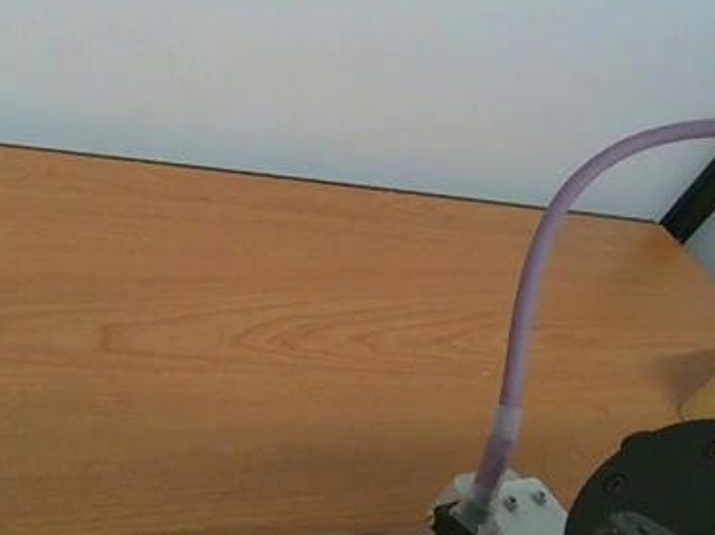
Input: Of the surface at <592, 62> and the surface at <290, 316>, which has the smaller depth? Reply in plain English.
Output: The surface at <290, 316> is in front.
Input: Of the surface at <108, 457> and the surface at <259, 222>, which has the smaller depth? Reply in plain English.
Output: The surface at <108, 457> is in front.
Input: Of the surface at <106, 464> and the surface at <430, 455>, which has the smaller depth? Reply in plain English.
Output: The surface at <106, 464> is in front.
Input: Is the gap between the camera and the surface at <365, 299> smaller than 1400 mm?
Output: yes
Input: Between the surface at <108, 457> and the surface at <290, 316>, how far is it? I need it in mm. Reply in plain English.
Output: Approximately 185 mm.
